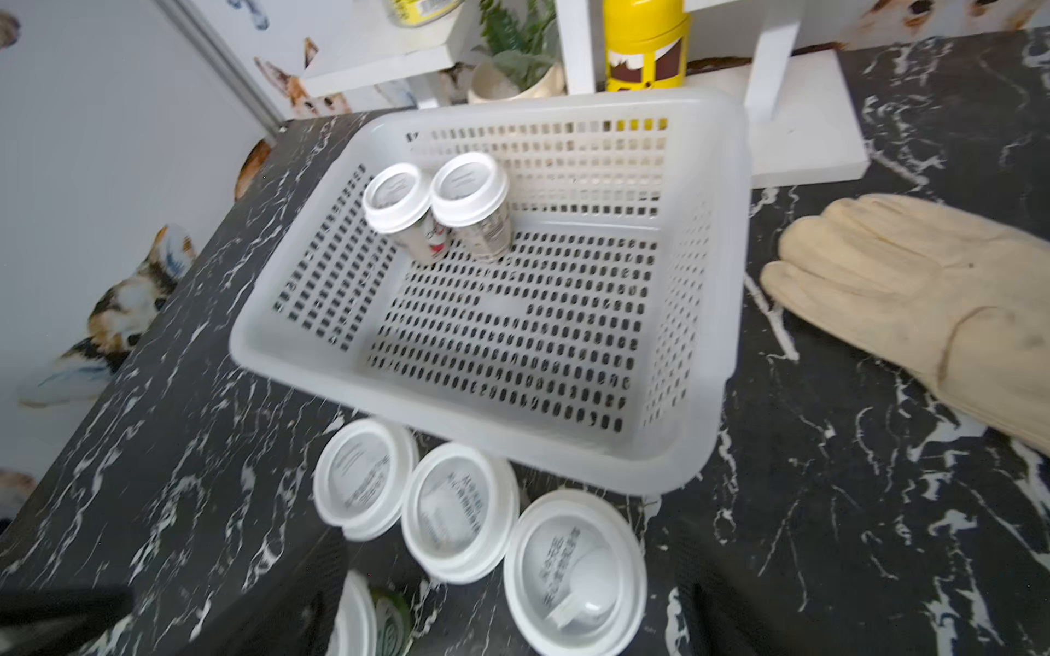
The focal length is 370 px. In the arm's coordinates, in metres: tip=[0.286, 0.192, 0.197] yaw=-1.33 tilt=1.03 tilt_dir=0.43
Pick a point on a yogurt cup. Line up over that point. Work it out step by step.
Yogurt cup: at (399, 217)
Where the gripper would land: (573, 554)
Error right in the picture ≈ -0.136 m
Error up in the picture ≈ 0.248 m
Picture right, in the arm's axes = (cos(yaw), sin(yaw)) = (cos(-1.33), sin(-1.33)) = (0.238, -0.971)
Picture up, in the arm's axes = (-sin(yaw), cos(yaw)) = (0.971, 0.238)
Move = error right * picture right + error up * picture up = -0.136 * (0.238, -0.971) + 0.248 * (0.971, 0.238) = (0.208, 0.191) m
New position = tip + move = (0.286, 0.192) + (0.208, 0.191) = (0.494, 0.383) m
Length of the move = sqrt(0.208^2 + 0.191^2) = 0.282 m
Already lined up (within 0.02 m)? 0.282 >= 0.02, so no
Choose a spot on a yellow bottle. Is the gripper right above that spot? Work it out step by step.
Yellow bottle: at (647, 25)
Where the gripper would land: (573, 554)
Error right in the picture ≈ 0.096 m
Error up in the picture ≈ 0.351 m
Picture right, in the arm's axes = (cos(yaw), sin(yaw)) = (cos(-1.33), sin(-1.33)) = (0.238, -0.971)
Picture up, in the arm's axes = (-sin(yaw), cos(yaw)) = (0.971, 0.238)
Move = error right * picture right + error up * picture up = 0.096 * (0.238, -0.971) + 0.351 * (0.971, 0.238) = (0.364, -0.010) m
New position = tip + move = (0.286, 0.192) + (0.364, -0.010) = (0.650, 0.182) m
Length of the move = sqrt(0.364^2 + (-0.010)^2) = 0.364 m
Lined up (within 0.02 m)? 0.364 >= 0.02, so no
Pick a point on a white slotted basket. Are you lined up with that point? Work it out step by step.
White slotted basket: at (559, 356)
Where the gripper would land: (573, 554)
Error right in the picture ≈ -0.011 m
Error up in the picture ≈ 0.137 m
Picture right, in the arm's axes = (cos(yaw), sin(yaw)) = (cos(-1.33), sin(-1.33)) = (0.238, -0.971)
Picture up, in the arm's axes = (-sin(yaw), cos(yaw)) = (0.971, 0.238)
Move = error right * picture right + error up * picture up = -0.011 * (0.238, -0.971) + 0.137 * (0.971, 0.238) = (0.130, 0.043) m
New position = tip + move = (0.286, 0.192) + (0.130, 0.043) = (0.416, 0.235) m
Length of the move = sqrt(0.130^2 + 0.043^2) = 0.137 m
Lined up (within 0.02 m)? 0.137 >= 0.02, so no
